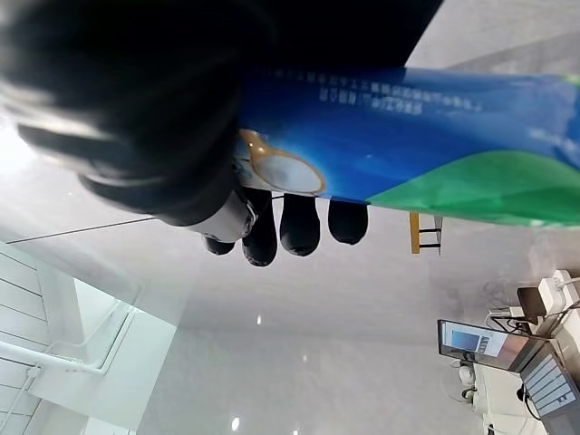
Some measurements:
Prompt: How far does the camera sit from point (530, 364), in metres? Number only.
Response: 0.86

Prompt: Need depth of point (283, 348) from the camera. I need it in metres. Number only.
Response: 1.67

Prompt: Check whether the distance from the camera to point (305, 401) exceeds 0.7 m.
Response: Yes.

Prompt: What depth does the camera see point (465, 193) at, in metres? Number only.
Response: 0.08

Prompt: How far is point (350, 76) located from point (465, 193), in metres? Number only.
Response: 0.05

Prompt: Compare the depth of point (347, 416) and point (350, 76); which is closer to the camera?
Response: point (350, 76)

